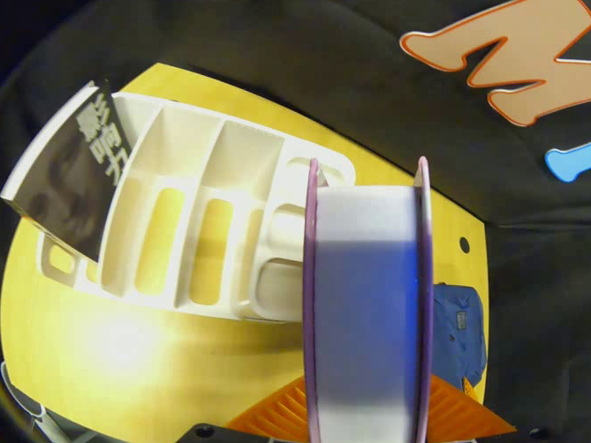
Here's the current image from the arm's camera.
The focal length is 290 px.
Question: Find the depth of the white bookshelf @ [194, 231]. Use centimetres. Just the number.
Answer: 46

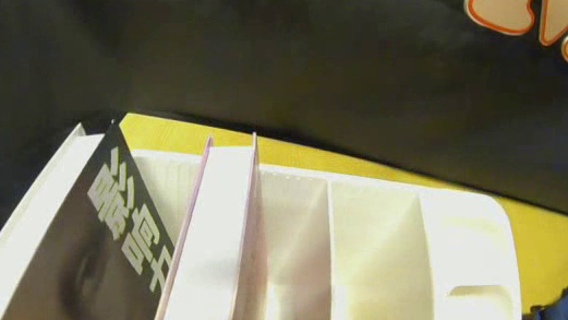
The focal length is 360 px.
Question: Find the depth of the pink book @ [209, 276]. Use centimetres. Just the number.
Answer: 13

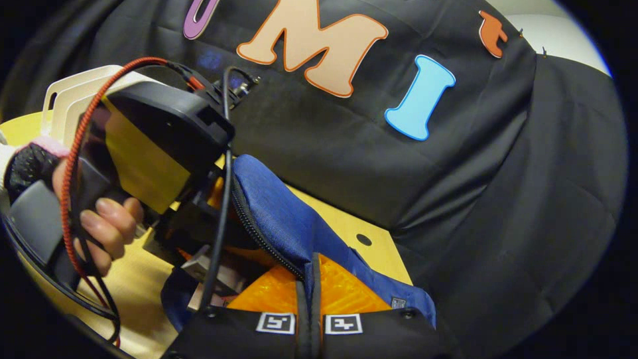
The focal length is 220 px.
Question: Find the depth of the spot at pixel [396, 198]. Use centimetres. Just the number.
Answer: 67

